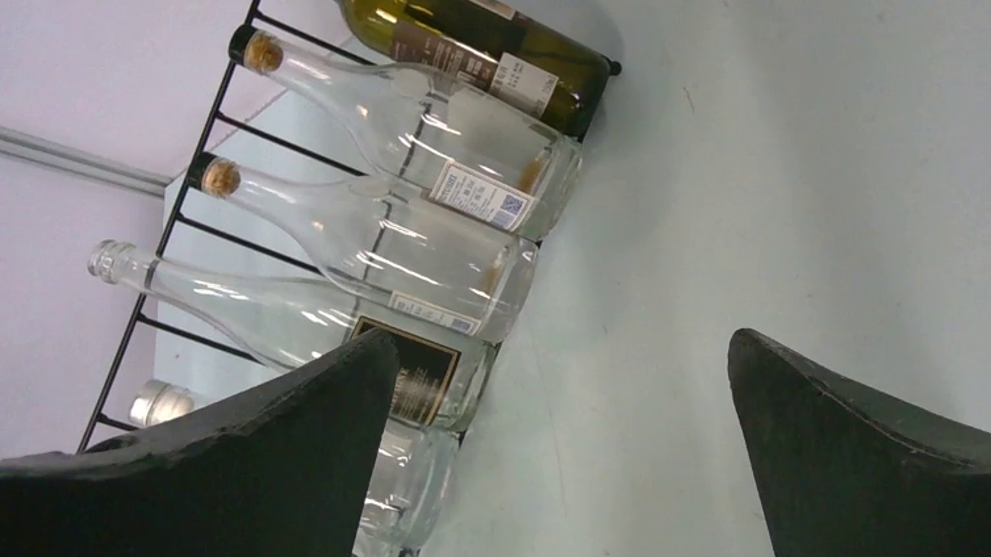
The champagne-labelled bottle at (493, 164): how far in front of the fingers, along the direction the hand points? Report lengths in mm. Answer in JSON. -> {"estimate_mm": 246}
Is the gripper going to be short of the black cap at (238, 45) even after moving 480 millimeters in the direction it points? Answer in JSON. -> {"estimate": false}
right of the claw: the black cap at (238, 45)? Answer in JSON. -> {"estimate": false}
Quick one: lateral offset from the jaws to the champagne-labelled bottle at (493, 164)? Report lengths in mm. Answer in JSON. Count right as positive. -> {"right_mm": -50}
Lateral offset direction of the dark label at (427, 360) relative to the TCP: left or right? Answer in JSON. -> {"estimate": "left"}
How far in front of the end effector tip, along its axis, is the dark label at (427, 360)? Report lengths in mm. Answer in JSON. -> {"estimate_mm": 136}
